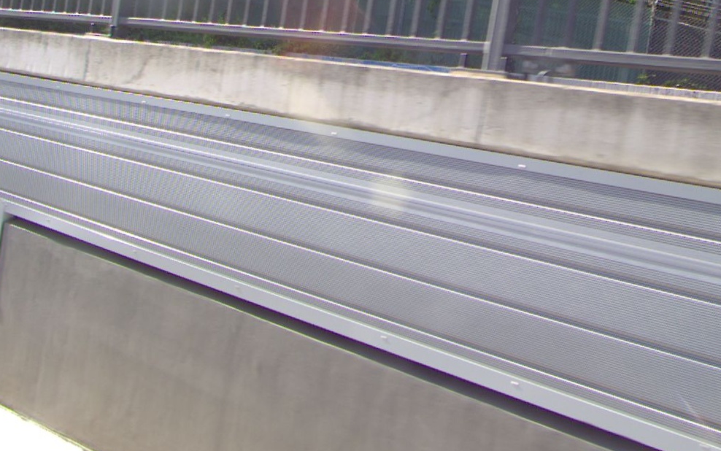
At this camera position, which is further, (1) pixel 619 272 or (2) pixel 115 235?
(2) pixel 115 235

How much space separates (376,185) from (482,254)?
518mm

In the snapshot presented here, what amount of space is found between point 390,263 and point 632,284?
92cm

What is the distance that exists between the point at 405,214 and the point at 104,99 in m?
1.97

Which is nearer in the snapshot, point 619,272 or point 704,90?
point 619,272

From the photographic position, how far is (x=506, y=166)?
2.40 metres

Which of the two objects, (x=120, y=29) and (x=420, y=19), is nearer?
(x=420, y=19)

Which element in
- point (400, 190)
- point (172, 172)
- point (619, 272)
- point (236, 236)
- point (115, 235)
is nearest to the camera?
point (619, 272)

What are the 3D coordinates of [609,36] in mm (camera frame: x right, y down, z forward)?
(844, -617, 2336)

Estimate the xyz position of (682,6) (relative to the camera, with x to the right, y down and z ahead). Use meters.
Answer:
(1.02, -0.67, 2.16)

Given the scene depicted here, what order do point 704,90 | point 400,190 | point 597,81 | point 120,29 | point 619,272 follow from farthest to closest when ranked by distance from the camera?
point 597,81
point 704,90
point 120,29
point 400,190
point 619,272

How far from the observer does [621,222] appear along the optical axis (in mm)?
2116

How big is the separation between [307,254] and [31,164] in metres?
2.09

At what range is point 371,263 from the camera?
2.70m

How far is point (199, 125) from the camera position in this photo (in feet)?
11.1

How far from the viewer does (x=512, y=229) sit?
2337mm

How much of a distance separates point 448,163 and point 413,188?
18 centimetres

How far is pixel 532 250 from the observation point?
2287 millimetres

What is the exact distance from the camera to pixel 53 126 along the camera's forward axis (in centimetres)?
415

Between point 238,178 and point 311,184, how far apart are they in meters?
0.43

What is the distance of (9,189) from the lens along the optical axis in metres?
4.40

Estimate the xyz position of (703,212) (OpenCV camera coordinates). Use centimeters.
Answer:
(99, -3, 196)

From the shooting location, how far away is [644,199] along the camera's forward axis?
2084 millimetres
